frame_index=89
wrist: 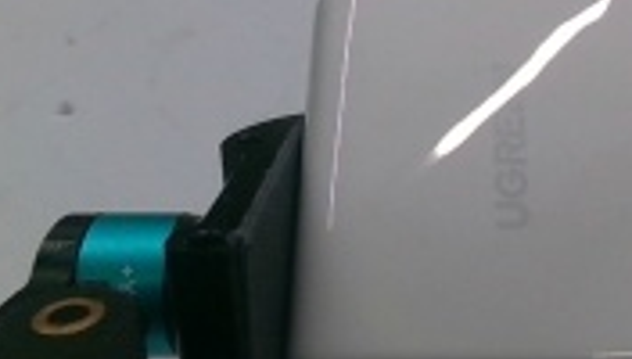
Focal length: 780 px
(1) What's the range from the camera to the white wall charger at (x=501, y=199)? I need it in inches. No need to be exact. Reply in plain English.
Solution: Looks like 3 in.
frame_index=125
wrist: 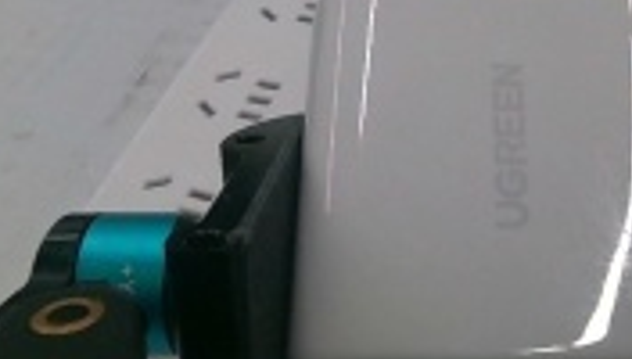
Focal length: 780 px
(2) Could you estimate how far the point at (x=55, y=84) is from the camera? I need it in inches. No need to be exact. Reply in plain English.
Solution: The depth is 12 in.
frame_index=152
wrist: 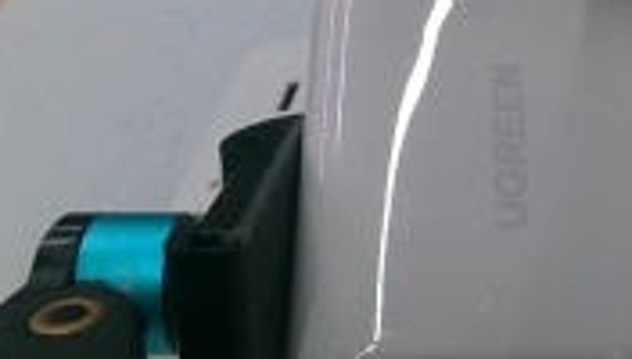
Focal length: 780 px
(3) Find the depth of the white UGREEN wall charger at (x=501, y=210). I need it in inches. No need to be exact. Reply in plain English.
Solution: The depth is 3 in.
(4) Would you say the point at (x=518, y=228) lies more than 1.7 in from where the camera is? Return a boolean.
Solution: true
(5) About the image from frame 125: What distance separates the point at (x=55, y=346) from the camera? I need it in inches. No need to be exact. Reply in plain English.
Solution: Roughly 3 in from the viewpoint.
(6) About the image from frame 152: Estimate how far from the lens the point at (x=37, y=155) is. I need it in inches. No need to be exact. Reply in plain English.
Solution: Approximately 15 in.
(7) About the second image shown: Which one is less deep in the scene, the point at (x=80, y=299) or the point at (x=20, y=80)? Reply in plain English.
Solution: The nearer one is the point at (x=80, y=299).
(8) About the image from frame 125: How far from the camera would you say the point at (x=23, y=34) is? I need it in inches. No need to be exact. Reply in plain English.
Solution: It's about 13 in away.
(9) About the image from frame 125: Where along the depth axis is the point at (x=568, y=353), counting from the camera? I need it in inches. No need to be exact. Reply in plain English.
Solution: Estimated at 3 in.
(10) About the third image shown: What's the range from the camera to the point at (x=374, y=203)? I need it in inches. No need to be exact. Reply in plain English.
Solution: It's roughly 3 in from the lens.
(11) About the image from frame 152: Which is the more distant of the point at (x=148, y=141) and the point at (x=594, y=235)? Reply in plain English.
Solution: The point at (x=148, y=141), I'd say.
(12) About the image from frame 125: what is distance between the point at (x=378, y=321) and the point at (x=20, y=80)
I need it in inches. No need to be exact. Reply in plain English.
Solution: It's about 10 in.
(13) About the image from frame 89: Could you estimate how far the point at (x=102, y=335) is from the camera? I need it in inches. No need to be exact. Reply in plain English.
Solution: 3 in.
